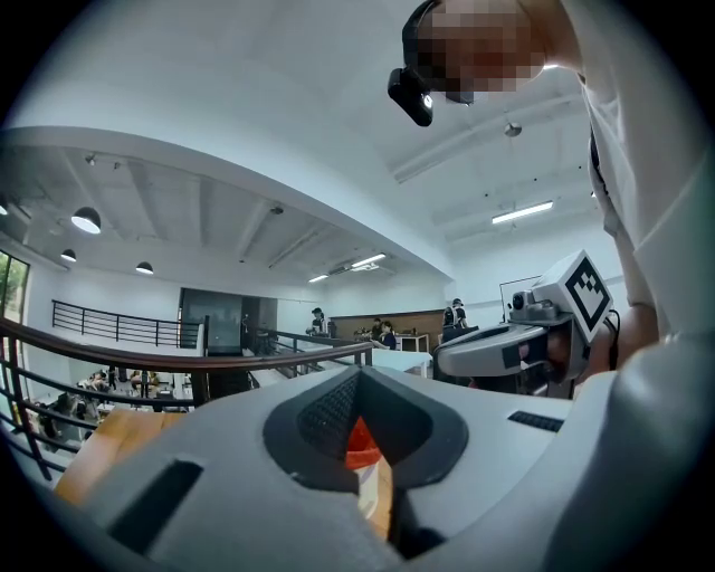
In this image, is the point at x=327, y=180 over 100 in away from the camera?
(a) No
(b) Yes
(a)

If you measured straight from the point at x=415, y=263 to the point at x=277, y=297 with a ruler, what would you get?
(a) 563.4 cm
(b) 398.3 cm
(a)

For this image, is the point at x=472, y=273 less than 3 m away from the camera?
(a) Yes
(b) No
(b)

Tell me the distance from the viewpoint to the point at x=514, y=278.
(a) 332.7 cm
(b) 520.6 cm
(a)

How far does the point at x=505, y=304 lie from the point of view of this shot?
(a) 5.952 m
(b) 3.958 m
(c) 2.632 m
(c)

